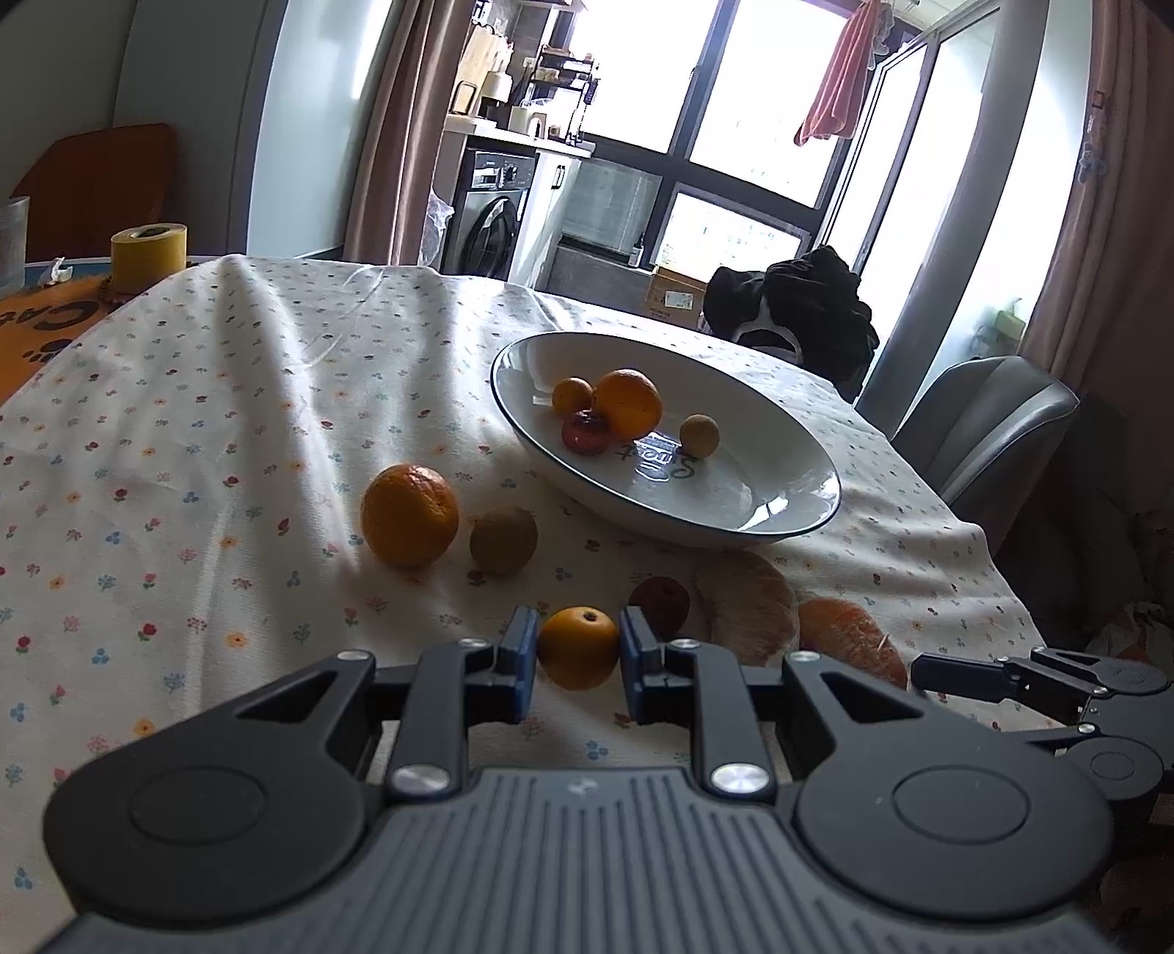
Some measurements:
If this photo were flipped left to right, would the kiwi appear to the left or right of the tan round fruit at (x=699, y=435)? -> Right
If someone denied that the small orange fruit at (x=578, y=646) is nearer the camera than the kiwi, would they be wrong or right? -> Wrong
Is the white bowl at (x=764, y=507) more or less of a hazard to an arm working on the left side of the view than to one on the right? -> Less
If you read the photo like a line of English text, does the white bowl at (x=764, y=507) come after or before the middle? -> After
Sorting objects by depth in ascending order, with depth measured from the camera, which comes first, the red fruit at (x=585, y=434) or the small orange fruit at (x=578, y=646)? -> The small orange fruit
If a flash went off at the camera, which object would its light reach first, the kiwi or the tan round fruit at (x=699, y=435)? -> The kiwi
